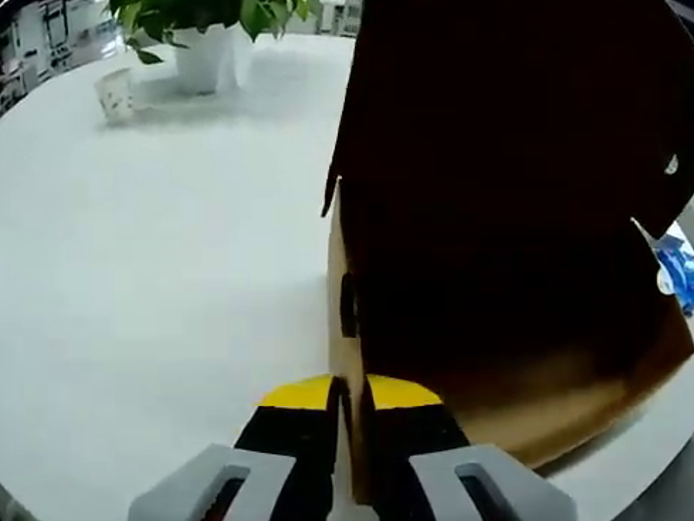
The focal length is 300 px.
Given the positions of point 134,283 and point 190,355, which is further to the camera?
point 134,283

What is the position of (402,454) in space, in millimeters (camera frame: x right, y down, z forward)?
(14, 50, 64)

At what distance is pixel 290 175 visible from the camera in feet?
0.968

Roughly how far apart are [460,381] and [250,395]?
0.132m

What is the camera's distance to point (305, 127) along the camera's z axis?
36.1cm

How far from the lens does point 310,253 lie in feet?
0.779

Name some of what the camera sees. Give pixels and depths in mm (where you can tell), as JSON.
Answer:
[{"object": "small white cup", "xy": [115, 98], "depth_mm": 310}, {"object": "brown cardboard shoe box", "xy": [527, 396]}, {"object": "white table", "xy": [101, 276], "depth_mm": 194}]

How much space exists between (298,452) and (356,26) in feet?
10.779

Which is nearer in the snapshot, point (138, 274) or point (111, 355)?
point (111, 355)

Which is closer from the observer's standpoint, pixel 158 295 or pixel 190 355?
pixel 190 355

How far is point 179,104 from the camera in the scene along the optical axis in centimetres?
38.9

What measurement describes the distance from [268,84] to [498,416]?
0.558m

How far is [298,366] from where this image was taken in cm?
18.1

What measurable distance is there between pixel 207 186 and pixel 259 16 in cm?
23.2

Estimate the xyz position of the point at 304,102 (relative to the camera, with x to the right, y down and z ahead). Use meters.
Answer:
(-0.066, -0.240, 0.411)

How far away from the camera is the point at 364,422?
9.4 cm

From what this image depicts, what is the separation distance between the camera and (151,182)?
26.9cm

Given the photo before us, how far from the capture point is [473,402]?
161 mm
